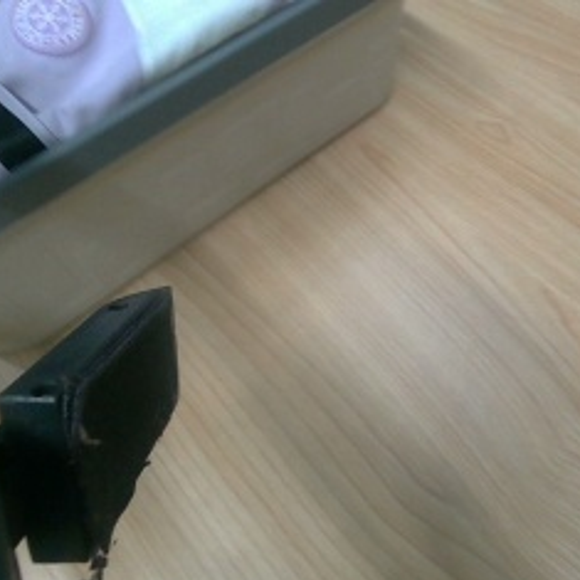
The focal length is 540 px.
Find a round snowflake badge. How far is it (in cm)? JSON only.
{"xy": [48, 40], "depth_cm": 21.5}
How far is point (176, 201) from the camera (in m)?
0.23
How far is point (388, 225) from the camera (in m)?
0.26
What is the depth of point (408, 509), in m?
0.20
